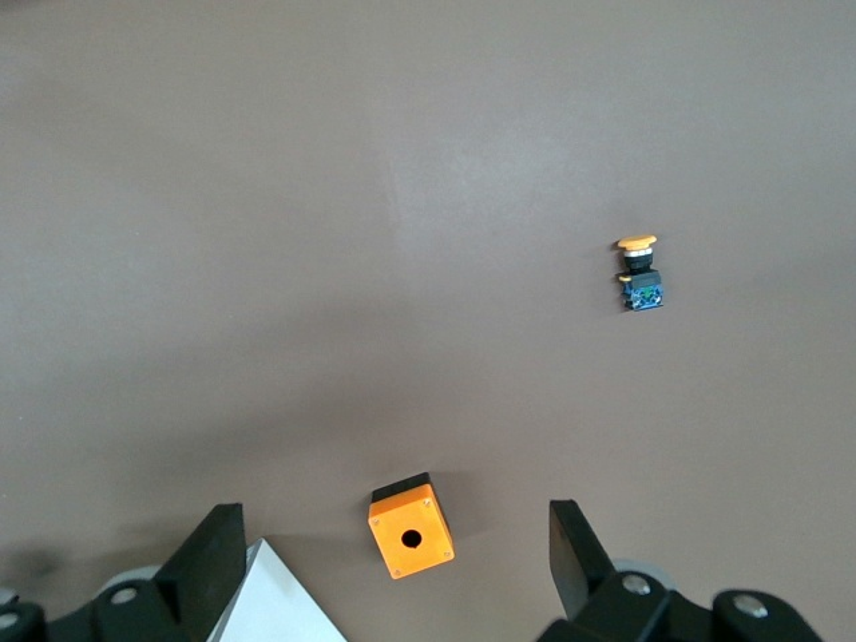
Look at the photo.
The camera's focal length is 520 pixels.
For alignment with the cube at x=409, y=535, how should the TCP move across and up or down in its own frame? 0.008 m left / 0.216 m down
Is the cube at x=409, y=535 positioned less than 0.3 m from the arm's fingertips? no
